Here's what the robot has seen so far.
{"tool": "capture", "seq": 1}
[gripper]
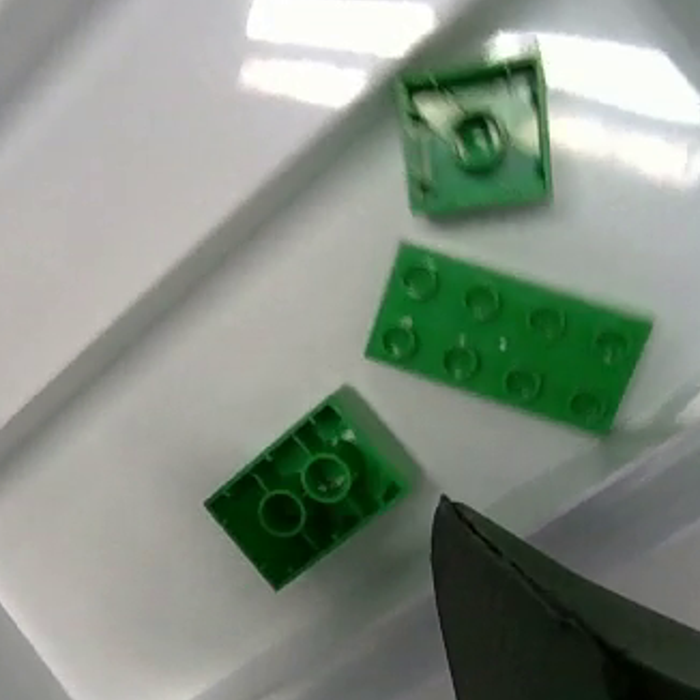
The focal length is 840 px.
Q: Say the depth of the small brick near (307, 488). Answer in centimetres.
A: 21.7 centimeters
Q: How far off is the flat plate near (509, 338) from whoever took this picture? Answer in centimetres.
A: 20.7 centimeters
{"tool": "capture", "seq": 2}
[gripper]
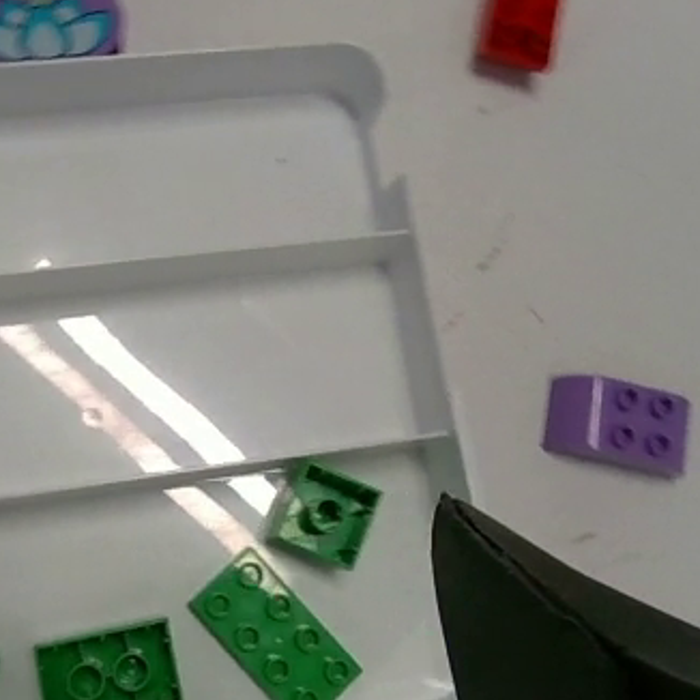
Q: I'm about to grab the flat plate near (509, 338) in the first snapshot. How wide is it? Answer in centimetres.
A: 3.0 centimeters
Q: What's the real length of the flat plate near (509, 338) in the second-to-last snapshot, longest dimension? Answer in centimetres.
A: 6.2 centimeters
